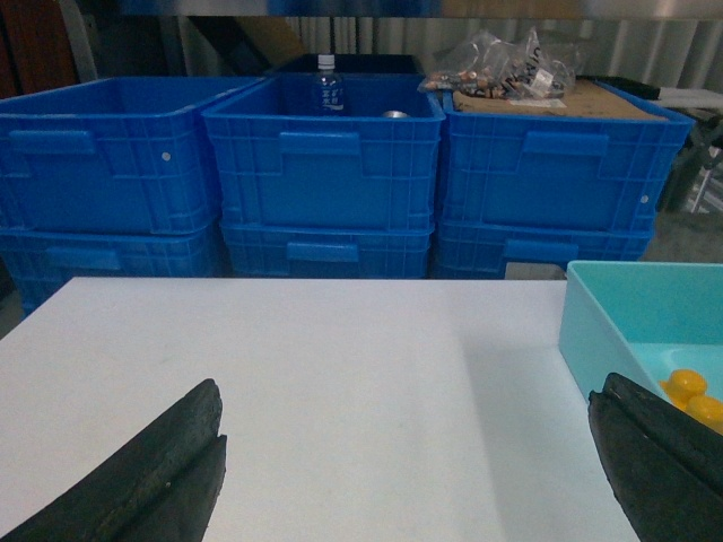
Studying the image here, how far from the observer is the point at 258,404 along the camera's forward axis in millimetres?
433

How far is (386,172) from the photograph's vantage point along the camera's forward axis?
0.61 m

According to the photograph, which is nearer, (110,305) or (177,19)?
(110,305)

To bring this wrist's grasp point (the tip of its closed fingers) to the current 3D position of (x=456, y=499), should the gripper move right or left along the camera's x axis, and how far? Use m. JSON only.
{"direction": "right", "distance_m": 0.055}

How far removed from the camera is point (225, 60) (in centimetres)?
132.8

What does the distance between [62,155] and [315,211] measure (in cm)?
32.4

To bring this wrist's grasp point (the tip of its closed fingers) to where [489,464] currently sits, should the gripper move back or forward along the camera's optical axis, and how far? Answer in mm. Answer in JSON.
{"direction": "forward", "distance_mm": 275}

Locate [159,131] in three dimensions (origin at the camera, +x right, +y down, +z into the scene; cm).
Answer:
(-25.9, -18.3, 55.0)

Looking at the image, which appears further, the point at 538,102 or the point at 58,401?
the point at 538,102

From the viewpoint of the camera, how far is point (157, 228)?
616 mm

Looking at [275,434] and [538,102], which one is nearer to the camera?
[275,434]

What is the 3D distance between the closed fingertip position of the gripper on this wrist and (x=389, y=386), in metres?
0.36

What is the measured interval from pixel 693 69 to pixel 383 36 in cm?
132.5

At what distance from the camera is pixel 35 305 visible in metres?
0.70

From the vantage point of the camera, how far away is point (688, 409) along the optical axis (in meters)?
0.36

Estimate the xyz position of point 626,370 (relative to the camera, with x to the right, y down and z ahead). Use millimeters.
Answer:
(196, 69, 353)

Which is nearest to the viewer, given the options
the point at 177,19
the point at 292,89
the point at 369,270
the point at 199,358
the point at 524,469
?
the point at 524,469

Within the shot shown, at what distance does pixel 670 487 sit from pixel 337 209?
58.5 cm

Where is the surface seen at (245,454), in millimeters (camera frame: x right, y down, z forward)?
(-108, 145, 383)

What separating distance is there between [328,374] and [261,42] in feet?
3.94

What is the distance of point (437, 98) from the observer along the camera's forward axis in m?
0.75

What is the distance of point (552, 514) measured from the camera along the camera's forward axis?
337 mm

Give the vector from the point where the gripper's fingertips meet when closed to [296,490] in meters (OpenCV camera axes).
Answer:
(-0.068, 0.140, 0.253)

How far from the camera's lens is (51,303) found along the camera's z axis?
0.58 meters

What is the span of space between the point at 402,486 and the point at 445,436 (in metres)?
0.06

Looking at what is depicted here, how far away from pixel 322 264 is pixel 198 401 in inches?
23.31

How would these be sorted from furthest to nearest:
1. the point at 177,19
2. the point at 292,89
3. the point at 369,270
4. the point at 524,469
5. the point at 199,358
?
the point at 177,19, the point at 292,89, the point at 369,270, the point at 199,358, the point at 524,469
